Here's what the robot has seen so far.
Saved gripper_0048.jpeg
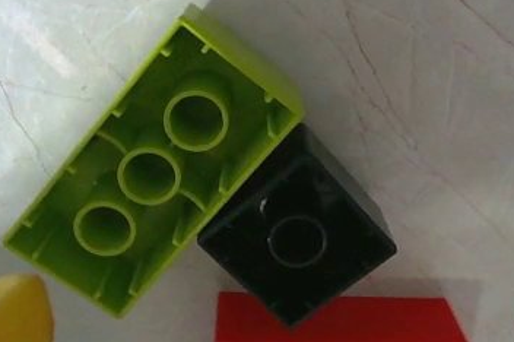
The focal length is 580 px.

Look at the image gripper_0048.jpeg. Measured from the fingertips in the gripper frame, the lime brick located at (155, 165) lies 2.8 cm to the left, 0.1 cm up and 3.8 cm forward.
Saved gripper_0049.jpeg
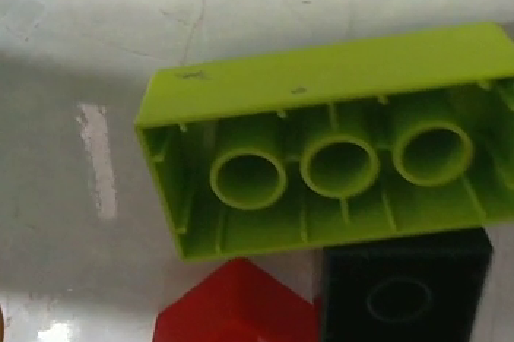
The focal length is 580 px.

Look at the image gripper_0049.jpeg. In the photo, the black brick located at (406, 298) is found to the right of the gripper.
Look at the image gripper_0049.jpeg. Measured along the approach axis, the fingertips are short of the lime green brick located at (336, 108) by 1.9 cm.
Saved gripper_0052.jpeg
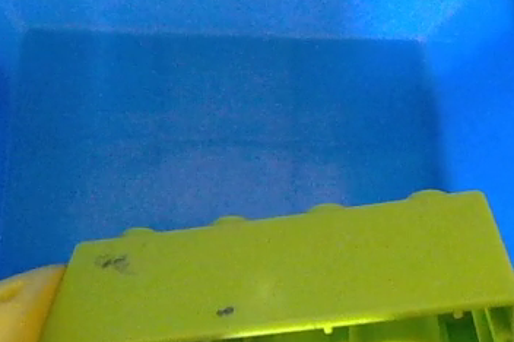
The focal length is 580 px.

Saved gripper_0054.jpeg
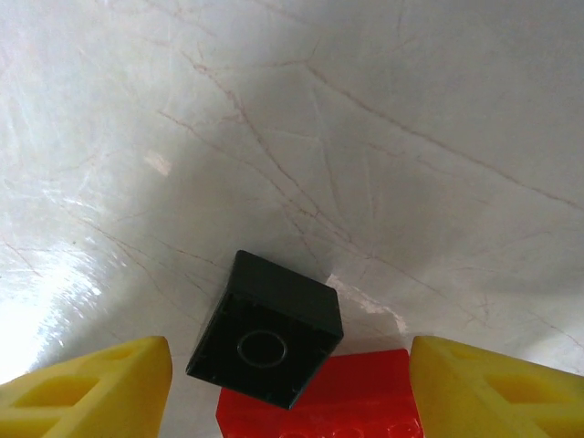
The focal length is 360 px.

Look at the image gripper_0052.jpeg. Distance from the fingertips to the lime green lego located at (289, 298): 2.1 cm.
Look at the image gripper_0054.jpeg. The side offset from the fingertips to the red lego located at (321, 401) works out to 1.0 cm to the right.
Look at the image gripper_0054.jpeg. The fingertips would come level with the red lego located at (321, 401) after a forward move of 0.6 cm.
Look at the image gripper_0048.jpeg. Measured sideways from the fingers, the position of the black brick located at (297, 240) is 0.3 cm to the right.
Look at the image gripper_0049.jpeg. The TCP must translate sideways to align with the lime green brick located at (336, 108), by 0.9 cm to the right.
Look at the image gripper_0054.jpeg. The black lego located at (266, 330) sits 0.9 cm from the gripper's fingertips.
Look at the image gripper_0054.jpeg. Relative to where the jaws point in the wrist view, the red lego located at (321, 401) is 2.6 cm down.
